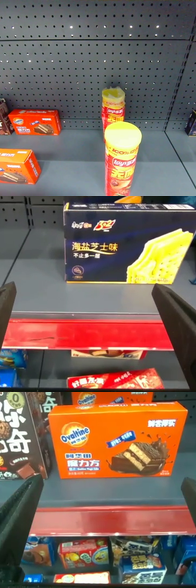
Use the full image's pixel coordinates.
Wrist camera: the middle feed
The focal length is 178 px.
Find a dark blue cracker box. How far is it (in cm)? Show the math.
Location: (132, 245)
Edge pixels: (64, 241), (190, 243)
Size in the image = √((190 − 64)² + (243 − 241)²) = 126 px
Actual size ≈ 16.3 cm
Distance from the camera = focal length × actual size ÷ size in the image = 178 × 16.3 ÷ 126 = 23.0 cm
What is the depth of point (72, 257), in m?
0.249
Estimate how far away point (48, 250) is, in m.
0.364
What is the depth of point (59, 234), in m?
0.431
